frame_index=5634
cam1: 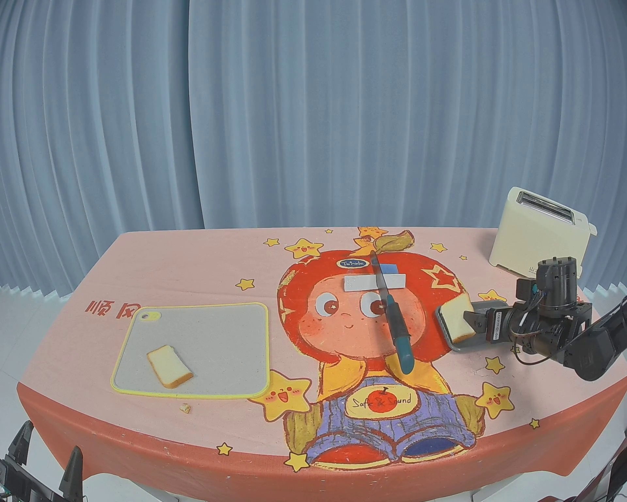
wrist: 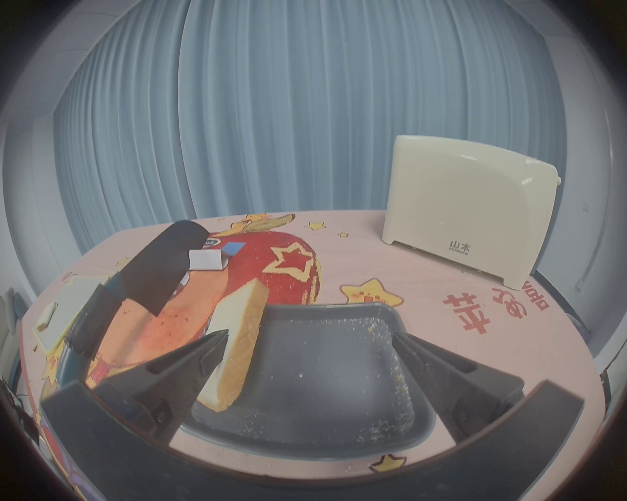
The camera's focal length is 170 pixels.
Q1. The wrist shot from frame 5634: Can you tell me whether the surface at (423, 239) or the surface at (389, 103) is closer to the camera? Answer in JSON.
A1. {"answer": "surface at (423, 239)"}

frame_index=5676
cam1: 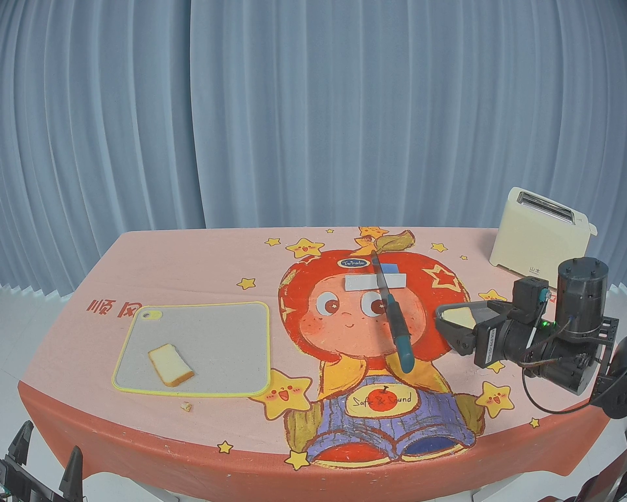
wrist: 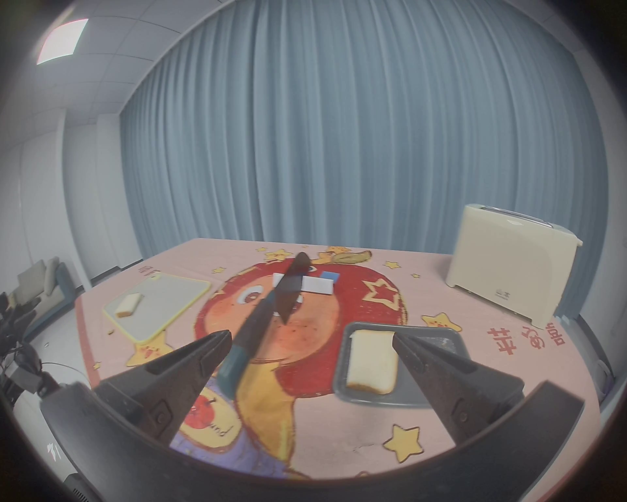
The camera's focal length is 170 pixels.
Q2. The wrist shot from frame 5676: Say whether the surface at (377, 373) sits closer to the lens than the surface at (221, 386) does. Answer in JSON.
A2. {"answer": false}

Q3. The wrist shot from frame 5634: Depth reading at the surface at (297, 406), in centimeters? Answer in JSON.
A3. {"answer_cm": 7.9}

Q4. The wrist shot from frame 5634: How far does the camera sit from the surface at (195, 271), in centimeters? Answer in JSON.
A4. {"answer_cm": 21.1}

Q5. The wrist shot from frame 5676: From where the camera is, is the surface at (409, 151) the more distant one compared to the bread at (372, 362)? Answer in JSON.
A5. {"answer": true}

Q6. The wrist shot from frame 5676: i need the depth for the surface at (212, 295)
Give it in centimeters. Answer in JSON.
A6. {"answer_cm": 30.6}

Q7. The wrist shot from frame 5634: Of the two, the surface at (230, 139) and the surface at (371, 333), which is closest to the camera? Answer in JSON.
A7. {"answer": "surface at (371, 333)"}

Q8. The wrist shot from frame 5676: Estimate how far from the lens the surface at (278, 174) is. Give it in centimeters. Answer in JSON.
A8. {"answer_cm": 101.0}

